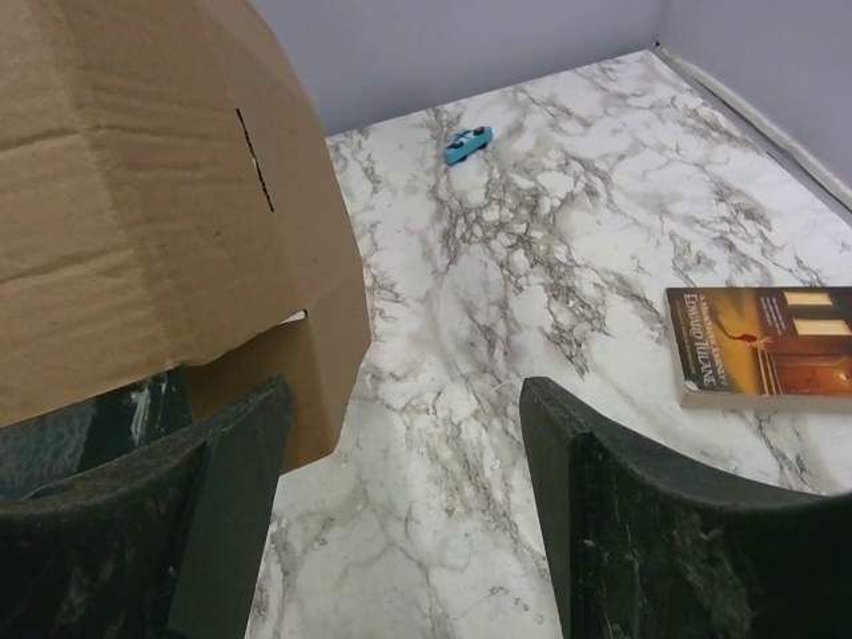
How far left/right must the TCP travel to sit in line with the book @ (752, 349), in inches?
The left-right offset of the book @ (752, 349) with respect to the end effector is 11.6 in to the right.
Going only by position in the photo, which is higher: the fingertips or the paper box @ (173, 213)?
The paper box @ (173, 213) is higher in the photo.
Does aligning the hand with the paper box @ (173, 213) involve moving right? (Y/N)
N
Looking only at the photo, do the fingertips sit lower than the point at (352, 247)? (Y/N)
Y.
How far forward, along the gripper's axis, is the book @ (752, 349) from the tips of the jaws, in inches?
The forward offset of the book @ (752, 349) from the gripper's fingertips along the gripper's axis is 7.3 in.
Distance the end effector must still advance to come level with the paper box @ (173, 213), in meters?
Ignoring sideways offset, the paper box @ (173, 213) is ahead of the fingertips along the tool axis by 0.014 m.
